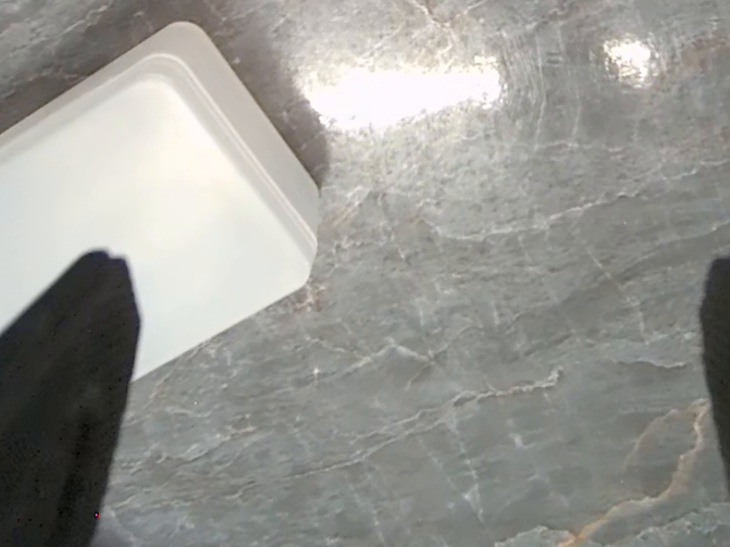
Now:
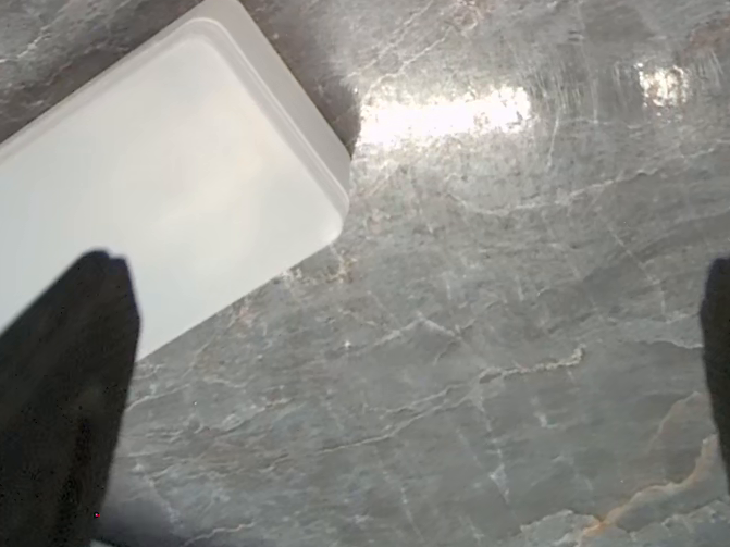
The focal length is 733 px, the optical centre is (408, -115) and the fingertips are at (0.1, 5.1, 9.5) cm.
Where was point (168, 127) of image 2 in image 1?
[120, 165]
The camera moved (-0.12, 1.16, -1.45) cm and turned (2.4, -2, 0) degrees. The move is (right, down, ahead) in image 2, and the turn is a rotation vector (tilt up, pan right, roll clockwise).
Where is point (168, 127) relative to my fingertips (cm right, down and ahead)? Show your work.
Match in image 1: (120, 165)
Lens distortion: small
Corrected for the turn = (120, 165) rotated by (-2.4, 2, 0) degrees = (145, 197)
Shift in y = 197 - 127 = 70 px
Pixels from centre = 197 - (-115) = 312 px
Depth = (focal length × move down - pixels from centre × move ahead) / shift = (733 × 1.16 - 312 × (-1.45)) / 70 = (850.28 - (-452.4)) / 70 = 1302.68 / 70 = 18.6 cm
Right of the camera ≈ -6.1 cm
Down from the camera ≈ 5.8 cm
From the fingertips = (right, down, depth) - fingertips = (-6.1, 5.8, 18.6) - (0.1, 5.1, 9.5) = (-6.2, 0.7, 9.1) cm
Between the fingers? no
